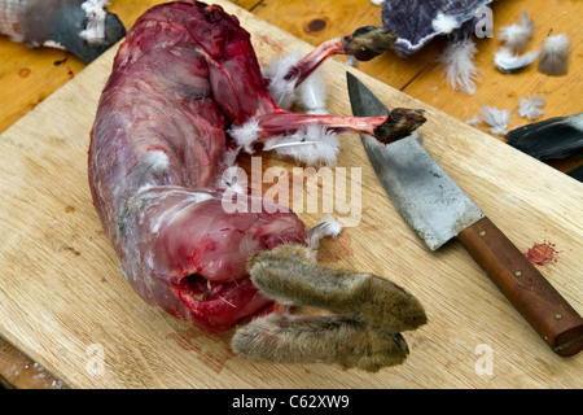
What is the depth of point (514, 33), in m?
0.849
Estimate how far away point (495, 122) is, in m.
0.807
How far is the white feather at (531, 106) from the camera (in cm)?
81.1
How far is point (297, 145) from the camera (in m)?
0.752
